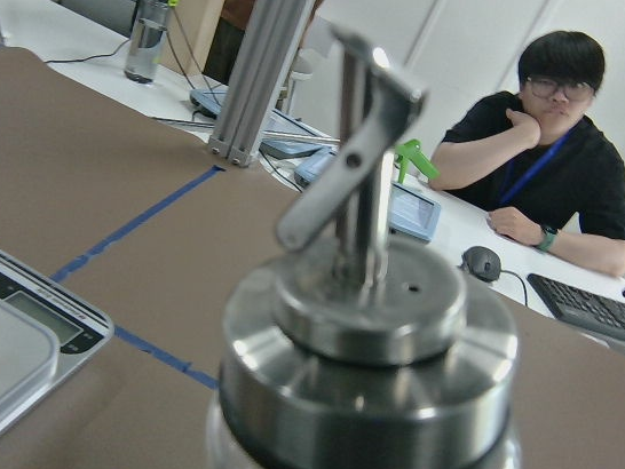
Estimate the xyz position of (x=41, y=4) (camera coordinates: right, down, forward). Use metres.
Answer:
(-0.740, -0.630, 1.401)

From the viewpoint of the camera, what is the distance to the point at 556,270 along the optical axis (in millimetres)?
1220

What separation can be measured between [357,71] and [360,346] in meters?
0.076

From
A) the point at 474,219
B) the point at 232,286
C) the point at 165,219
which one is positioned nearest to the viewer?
the point at 232,286

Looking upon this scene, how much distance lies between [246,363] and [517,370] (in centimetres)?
51.0

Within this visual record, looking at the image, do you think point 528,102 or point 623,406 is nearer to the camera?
point 623,406

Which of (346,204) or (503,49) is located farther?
(503,49)

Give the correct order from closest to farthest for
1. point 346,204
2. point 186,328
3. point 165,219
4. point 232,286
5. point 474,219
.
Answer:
point 346,204 < point 186,328 < point 232,286 < point 165,219 < point 474,219

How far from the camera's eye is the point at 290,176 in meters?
1.043

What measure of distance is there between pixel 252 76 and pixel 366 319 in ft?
1.907

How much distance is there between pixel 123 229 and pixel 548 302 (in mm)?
831

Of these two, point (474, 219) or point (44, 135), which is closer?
point (44, 135)

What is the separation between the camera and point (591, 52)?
1193 mm

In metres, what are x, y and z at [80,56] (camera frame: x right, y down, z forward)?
(-0.525, -0.404, 1.170)

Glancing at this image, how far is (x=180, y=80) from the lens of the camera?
1308 millimetres

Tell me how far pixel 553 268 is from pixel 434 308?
3.885 ft

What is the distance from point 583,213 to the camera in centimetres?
138.5

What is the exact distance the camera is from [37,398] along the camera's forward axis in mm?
306

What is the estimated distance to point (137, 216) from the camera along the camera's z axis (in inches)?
21.10

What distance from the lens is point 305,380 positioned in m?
0.146

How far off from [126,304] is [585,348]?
58.0 centimetres

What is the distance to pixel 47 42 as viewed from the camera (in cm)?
116.5

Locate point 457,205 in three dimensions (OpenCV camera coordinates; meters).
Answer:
(0.360, -0.073, 1.329)
